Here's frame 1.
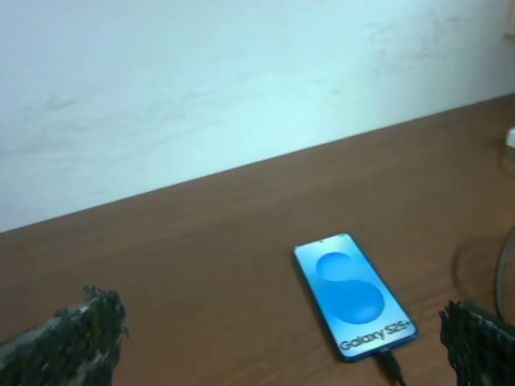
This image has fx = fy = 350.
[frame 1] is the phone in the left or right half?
right

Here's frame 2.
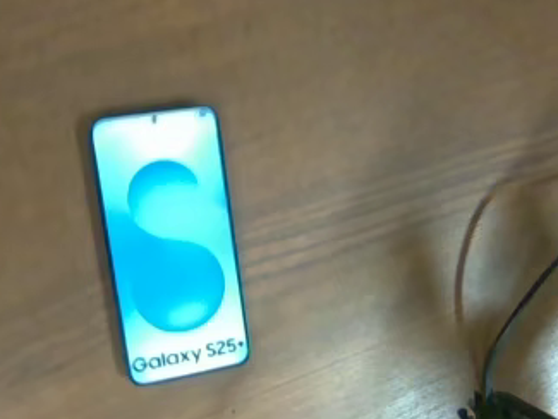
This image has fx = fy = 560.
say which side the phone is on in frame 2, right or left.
left

